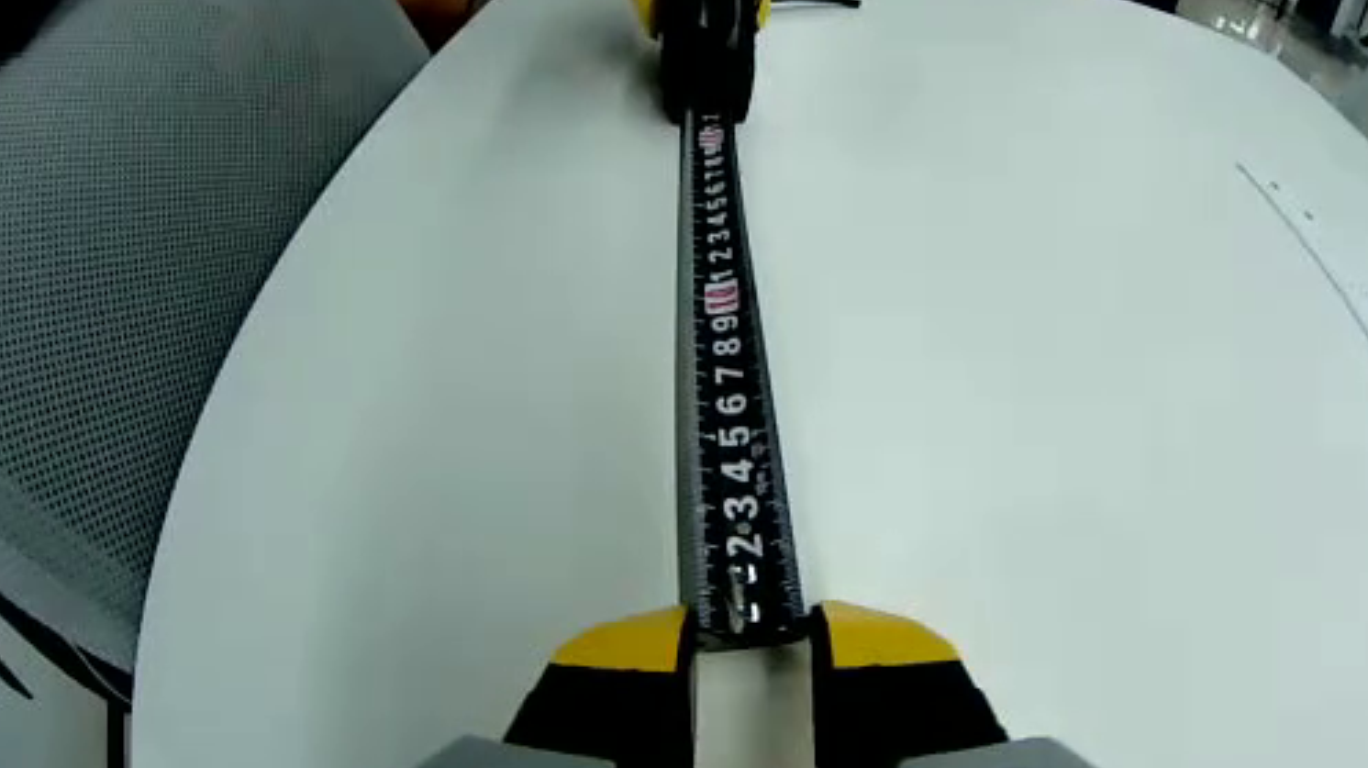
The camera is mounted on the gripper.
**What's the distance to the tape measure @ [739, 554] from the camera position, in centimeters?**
12.3 cm

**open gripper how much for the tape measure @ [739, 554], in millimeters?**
26 mm

